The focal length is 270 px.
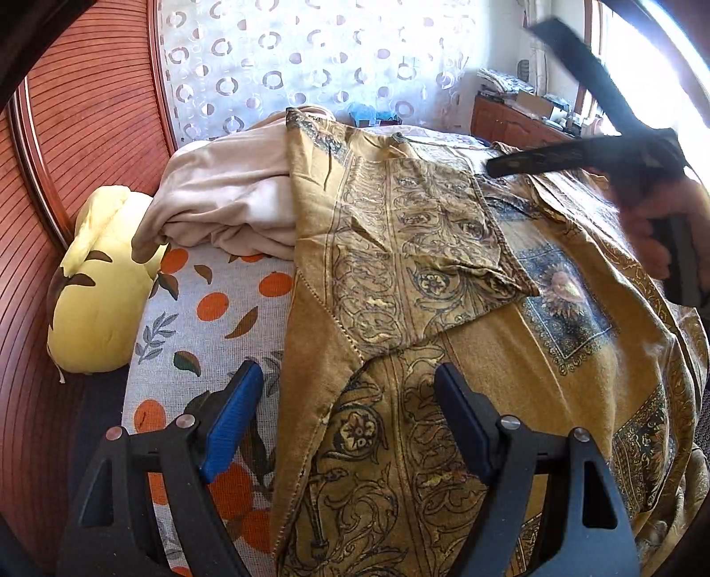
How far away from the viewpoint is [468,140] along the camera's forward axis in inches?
46.80

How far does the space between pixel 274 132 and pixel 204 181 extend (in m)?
0.084

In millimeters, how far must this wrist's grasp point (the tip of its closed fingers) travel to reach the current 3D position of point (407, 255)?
71

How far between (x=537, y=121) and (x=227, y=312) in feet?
6.398

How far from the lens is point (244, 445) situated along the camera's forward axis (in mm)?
95

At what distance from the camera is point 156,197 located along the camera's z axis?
0.564 feet

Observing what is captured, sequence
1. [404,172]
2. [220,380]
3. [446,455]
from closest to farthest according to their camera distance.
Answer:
[446,455]
[220,380]
[404,172]

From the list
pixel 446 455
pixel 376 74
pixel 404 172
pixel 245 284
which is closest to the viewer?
pixel 446 455

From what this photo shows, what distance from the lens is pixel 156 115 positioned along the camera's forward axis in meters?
0.634

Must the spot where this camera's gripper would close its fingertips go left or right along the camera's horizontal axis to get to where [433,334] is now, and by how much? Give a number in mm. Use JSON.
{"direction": "right", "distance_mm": 40}

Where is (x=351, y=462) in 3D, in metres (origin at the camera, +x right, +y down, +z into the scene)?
(0.001, 0.060, 0.087)

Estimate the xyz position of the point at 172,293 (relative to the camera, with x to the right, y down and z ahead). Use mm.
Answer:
(-111, -3, 147)

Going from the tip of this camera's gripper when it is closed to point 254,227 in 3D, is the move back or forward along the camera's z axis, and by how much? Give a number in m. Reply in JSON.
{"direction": "forward", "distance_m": 0.026}

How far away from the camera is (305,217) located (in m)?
0.150

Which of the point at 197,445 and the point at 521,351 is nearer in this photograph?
the point at 197,445

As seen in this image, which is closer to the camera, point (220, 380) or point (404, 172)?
point (220, 380)

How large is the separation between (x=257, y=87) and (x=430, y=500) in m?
2.053

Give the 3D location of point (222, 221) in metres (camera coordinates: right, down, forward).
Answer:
(-0.079, -0.048, 0.155)

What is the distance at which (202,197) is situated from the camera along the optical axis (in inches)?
6.32

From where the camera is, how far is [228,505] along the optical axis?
77mm

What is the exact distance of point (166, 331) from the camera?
0.420 ft

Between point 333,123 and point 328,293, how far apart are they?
0.225 metres

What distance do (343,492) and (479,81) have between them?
96.48 inches

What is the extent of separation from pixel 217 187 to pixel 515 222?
25.0 cm

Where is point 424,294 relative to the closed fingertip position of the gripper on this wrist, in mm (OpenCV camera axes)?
(39, -36, 6)

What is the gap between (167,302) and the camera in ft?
0.466
